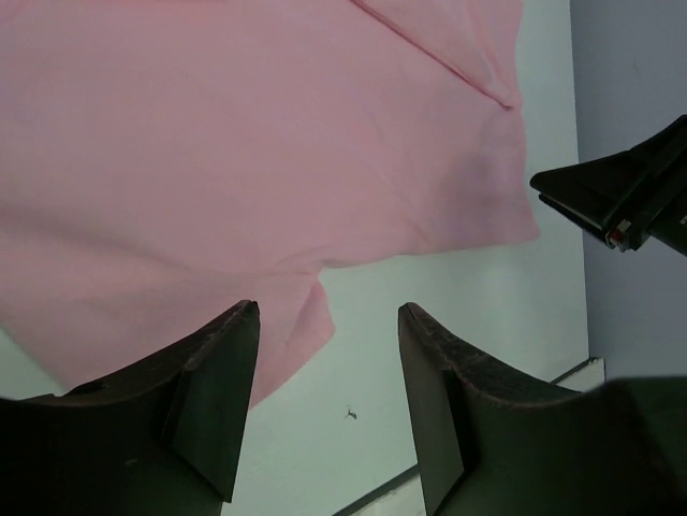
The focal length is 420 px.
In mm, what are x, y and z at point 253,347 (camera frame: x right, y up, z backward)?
(-31, -28, -142)

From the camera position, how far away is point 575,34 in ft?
2.375

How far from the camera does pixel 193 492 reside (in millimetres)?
87

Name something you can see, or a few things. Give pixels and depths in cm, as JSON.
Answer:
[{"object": "main pink cloth", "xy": [237, 151], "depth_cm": 27.1}]

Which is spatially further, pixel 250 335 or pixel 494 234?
pixel 494 234

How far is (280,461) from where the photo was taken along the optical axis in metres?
0.290

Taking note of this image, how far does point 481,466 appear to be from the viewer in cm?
6.3

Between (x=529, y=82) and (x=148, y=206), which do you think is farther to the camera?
(x=529, y=82)

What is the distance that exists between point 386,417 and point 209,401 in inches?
11.41

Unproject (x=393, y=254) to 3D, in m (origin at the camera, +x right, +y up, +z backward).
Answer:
(0.041, 0.009, -0.368)

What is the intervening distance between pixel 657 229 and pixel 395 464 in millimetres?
291

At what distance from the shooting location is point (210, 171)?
0.849 ft

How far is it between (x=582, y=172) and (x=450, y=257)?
139 millimetres

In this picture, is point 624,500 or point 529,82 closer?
point 624,500

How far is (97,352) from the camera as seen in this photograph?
216mm

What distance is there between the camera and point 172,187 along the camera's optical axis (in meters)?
0.243

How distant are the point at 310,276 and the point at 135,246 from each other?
0.397 ft

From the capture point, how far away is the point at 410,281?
385 millimetres
